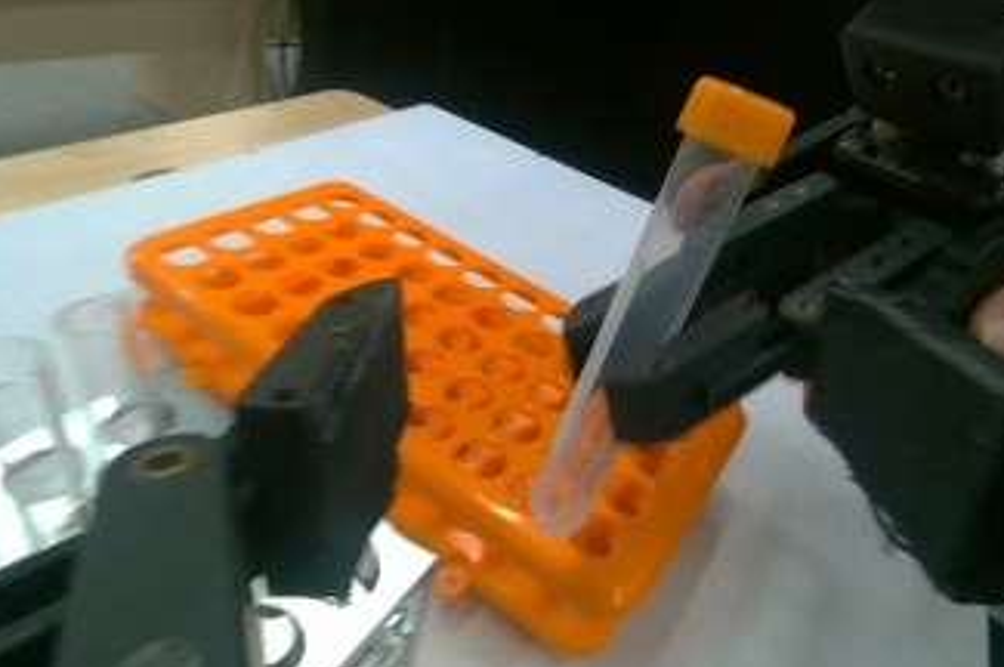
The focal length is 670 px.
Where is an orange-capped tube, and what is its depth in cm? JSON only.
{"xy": [736, 125], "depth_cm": 12.4}
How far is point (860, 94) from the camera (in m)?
0.191
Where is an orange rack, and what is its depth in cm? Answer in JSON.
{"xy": [236, 273], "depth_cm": 27.7}
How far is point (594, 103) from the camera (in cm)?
120.0
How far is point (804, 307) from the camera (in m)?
0.151
